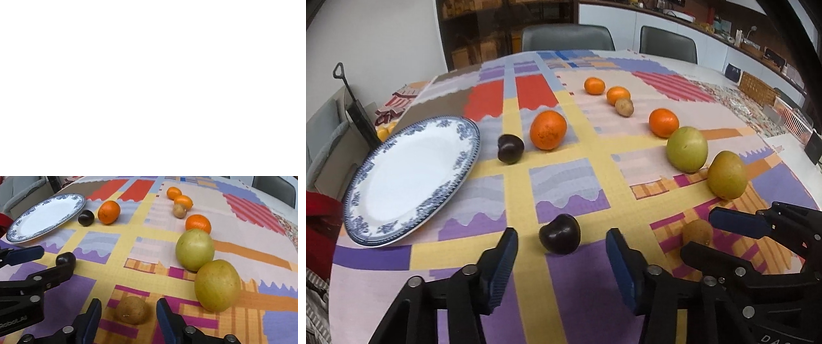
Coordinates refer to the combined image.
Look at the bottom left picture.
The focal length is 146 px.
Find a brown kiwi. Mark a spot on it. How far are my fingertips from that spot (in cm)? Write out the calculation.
Where the fingertips would meet: at (130, 303), depth ≈ 12.9 cm
Brown kiwi: at (131, 310), depth ≈ 11.9 cm
Ahead = object depth − fingertip depth = 11.9 − 12.9 = -1.0 cm
Right of the fingertips ≈ 0.1 cm
Down from the fingertips ≈ 0.3 cm
Total distance = √(ahead² + right² + down²) = √((-1.0)² + 0.1² + 0.3²) = 1.0 cm
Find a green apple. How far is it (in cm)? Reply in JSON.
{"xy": [194, 249], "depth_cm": 14.4}
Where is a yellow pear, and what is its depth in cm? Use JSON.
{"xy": [216, 286], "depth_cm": 10.7}
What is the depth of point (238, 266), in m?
0.163
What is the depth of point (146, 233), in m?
0.220
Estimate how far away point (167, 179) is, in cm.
41.7
